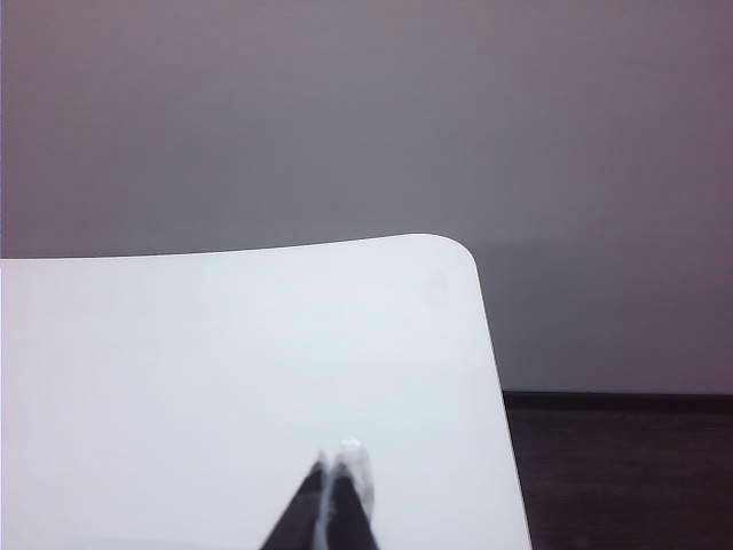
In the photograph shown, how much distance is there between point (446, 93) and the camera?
2.366 feet

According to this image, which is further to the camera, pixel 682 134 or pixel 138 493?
pixel 682 134

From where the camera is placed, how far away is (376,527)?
28.1 centimetres

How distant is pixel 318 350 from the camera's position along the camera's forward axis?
1.267ft

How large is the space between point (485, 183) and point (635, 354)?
0.509 m

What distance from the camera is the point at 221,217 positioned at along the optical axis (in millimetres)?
864

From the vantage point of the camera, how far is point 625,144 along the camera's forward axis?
759 mm

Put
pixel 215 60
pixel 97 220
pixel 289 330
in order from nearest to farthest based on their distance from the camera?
1. pixel 289 330
2. pixel 215 60
3. pixel 97 220

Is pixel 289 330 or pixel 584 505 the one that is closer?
pixel 289 330

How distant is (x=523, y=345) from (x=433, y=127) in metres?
0.497

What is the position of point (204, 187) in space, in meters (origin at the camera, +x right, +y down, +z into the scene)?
(-0.268, -0.137, 0.830)

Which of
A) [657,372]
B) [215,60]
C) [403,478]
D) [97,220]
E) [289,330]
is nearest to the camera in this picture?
[403,478]

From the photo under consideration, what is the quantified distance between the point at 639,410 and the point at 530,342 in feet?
1.253

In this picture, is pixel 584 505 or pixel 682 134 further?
pixel 584 505

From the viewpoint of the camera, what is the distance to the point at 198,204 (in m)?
0.851

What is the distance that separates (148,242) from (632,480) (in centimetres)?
107.5

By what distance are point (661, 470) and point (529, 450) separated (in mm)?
272

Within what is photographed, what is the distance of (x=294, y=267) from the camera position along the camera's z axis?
46.4cm

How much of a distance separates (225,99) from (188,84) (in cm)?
5.2

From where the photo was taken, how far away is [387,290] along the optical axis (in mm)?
435

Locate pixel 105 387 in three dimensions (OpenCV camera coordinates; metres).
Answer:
(-0.186, 0.080, 0.365)

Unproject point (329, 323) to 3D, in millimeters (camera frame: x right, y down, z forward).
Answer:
(-34, 39, 406)

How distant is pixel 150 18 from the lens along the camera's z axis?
0.674 m
